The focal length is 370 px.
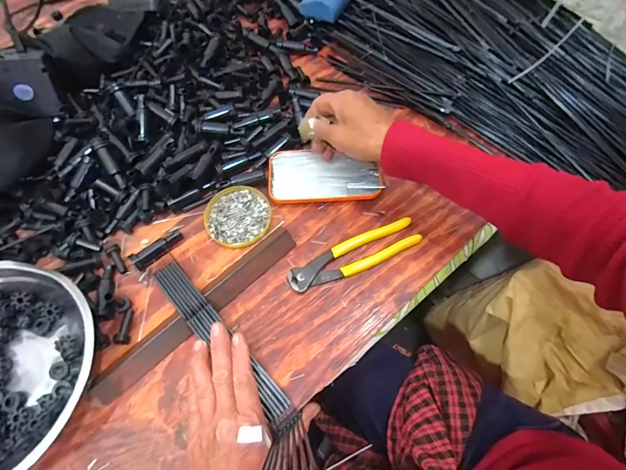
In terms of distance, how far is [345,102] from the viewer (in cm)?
40.7

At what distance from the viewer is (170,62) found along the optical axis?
57.5 cm

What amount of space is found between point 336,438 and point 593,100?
63.2 cm

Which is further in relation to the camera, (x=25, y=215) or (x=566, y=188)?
(x=25, y=215)

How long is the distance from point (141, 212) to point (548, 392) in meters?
0.786

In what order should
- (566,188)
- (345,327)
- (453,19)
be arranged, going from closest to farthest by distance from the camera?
(566,188) < (345,327) < (453,19)

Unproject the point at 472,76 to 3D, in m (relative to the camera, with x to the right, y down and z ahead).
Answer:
(0.230, -0.228, 0.534)

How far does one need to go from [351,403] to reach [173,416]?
300 millimetres

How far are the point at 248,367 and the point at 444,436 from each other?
0.829 feet

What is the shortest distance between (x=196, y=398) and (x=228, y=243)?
0.589 ft

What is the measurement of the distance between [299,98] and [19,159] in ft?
1.250

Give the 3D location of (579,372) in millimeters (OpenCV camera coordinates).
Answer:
(476, 246, 668)

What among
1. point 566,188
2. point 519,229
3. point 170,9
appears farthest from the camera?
point 170,9

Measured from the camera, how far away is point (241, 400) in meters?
0.363

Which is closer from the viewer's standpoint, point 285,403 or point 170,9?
point 285,403

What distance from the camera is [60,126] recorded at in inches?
20.34

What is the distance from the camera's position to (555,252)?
344 millimetres

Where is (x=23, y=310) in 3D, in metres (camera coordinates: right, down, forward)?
(-0.331, 0.086, 0.420)

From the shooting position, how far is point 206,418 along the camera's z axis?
356 millimetres

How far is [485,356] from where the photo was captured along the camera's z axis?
0.749m

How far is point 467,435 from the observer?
1.583 ft

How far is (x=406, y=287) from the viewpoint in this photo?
43.4 centimetres

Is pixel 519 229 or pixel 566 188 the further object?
pixel 519 229
